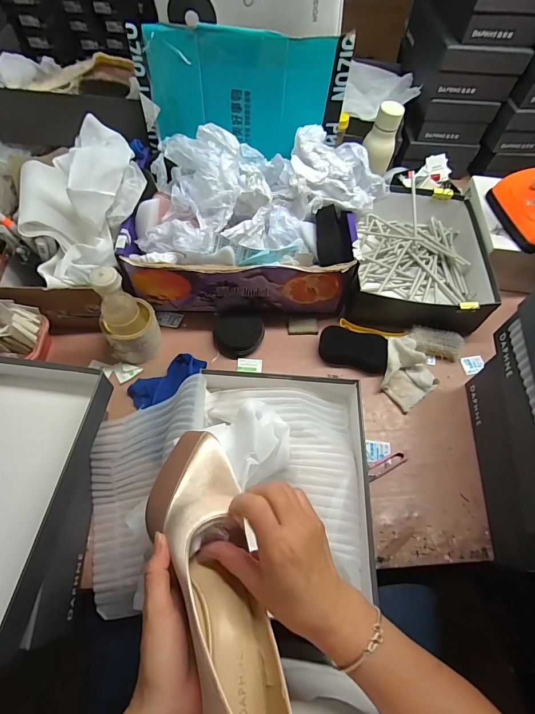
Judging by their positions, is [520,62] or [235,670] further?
[520,62]

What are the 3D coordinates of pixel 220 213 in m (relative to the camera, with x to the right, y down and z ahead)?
(-0.079, -0.243, 0.619)

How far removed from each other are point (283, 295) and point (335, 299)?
101mm

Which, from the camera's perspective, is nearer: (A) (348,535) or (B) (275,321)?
(A) (348,535)

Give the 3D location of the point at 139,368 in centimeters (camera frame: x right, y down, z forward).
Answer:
(-22.6, 2.0, 64.8)

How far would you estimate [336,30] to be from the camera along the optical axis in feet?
1.85

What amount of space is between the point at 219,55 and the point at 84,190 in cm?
32.1

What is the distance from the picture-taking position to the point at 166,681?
26.9 cm

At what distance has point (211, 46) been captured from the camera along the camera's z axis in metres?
0.58

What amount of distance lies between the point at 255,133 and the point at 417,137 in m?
0.43

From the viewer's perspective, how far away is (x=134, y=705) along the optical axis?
26.9 cm

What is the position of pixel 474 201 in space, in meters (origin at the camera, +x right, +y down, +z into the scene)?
(0.433, -0.326, 0.767)

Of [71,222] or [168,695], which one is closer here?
[168,695]

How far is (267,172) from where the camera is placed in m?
0.64

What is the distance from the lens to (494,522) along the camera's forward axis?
1.740 ft

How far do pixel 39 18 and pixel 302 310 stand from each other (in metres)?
2.52

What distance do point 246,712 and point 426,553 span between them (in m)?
0.35

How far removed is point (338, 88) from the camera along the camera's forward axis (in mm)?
636

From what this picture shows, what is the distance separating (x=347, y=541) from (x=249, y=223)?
20.06 inches

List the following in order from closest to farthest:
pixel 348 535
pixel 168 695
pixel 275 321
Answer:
pixel 168 695
pixel 348 535
pixel 275 321

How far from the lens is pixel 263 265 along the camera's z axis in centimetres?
60.7

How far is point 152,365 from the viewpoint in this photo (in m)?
0.65

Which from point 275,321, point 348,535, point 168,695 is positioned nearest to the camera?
point 168,695
